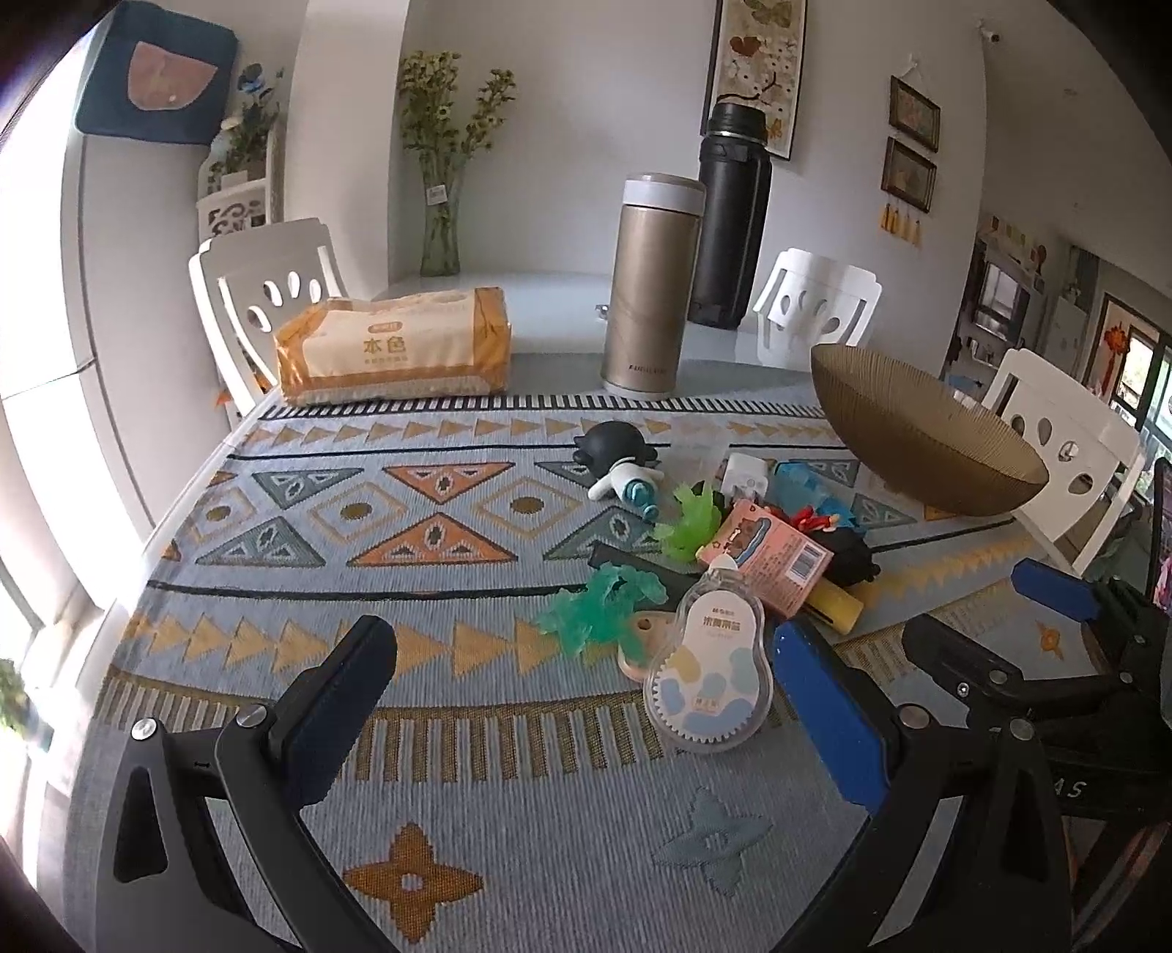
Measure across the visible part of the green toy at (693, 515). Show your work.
True size ~ 4.1 cm
Edges: (669, 557), (709, 488)
Apparent size = sqrt((709 - 669)**2 + (557 - 488)**2) = 80 px
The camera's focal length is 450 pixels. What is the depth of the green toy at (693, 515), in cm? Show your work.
Depth = focal length * true size / apparent size = 450 * 4.1 / 80 = 23.1 cm
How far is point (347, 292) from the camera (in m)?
0.780
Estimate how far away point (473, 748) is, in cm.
13.8
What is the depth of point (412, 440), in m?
0.302
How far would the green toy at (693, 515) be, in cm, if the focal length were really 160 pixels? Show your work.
Depth = focal length * true size / apparent size = 160 * 4.1 / 80 = 8.2 cm
